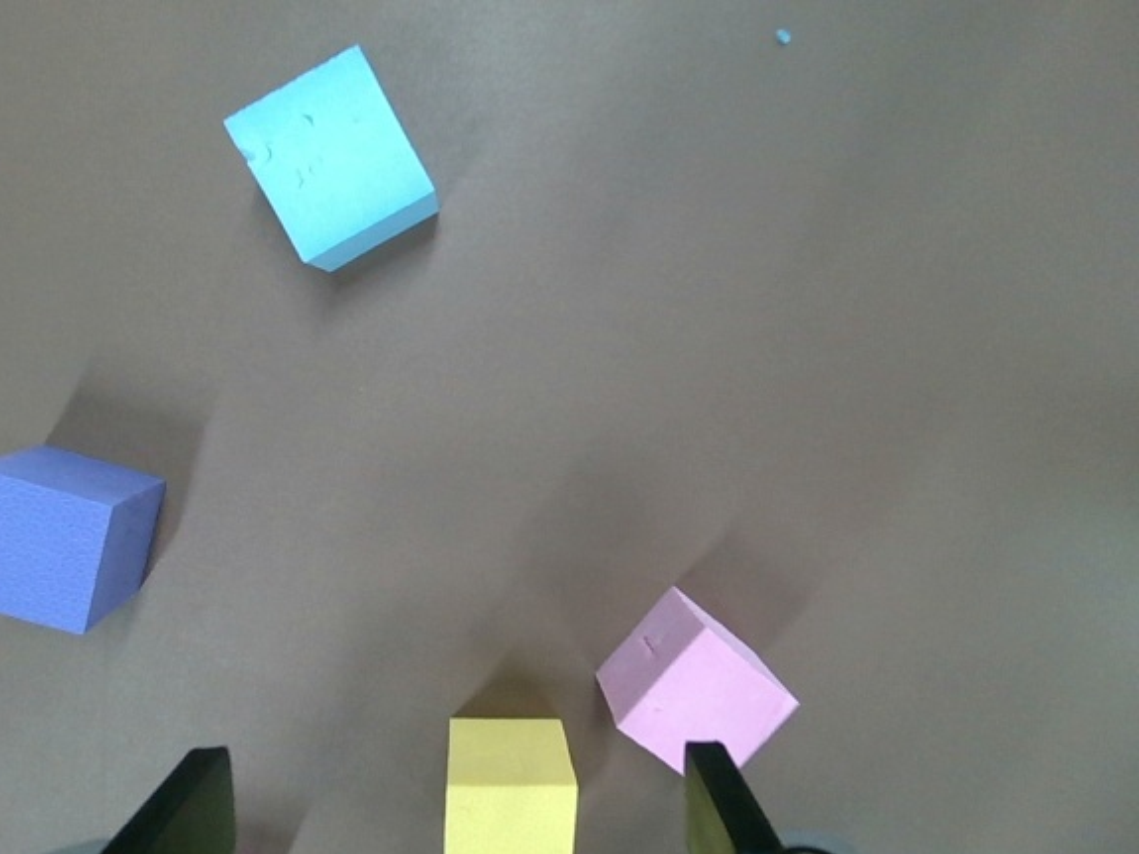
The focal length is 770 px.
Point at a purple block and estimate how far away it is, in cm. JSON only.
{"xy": [54, 524], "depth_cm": 31.7}
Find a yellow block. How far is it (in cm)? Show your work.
Position in the image: (512, 777)
Opposite edges: (447, 808), (576, 810)
Span in the image = √((576 - 447)² + (810 - 808)²) = 129 px
Physical span ≈ 5.9 cm
Depth = focal length × physical span / span in the image = 770 × 5.9 / 129 = 35.2 cm
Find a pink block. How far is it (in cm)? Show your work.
Position in the image: (684, 682)
Opposite edges: (628, 639), (754, 751)
Span in the image = √((754 - 628)² + (751 - 639)²) = 169 px
Physical span ≈ 7.9 cm
Depth = focal length × physical span / span in the image = 770 × 7.9 / 169 = 36.0 cm
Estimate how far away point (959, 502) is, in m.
0.400
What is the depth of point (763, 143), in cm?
35.9
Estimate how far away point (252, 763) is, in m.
0.405
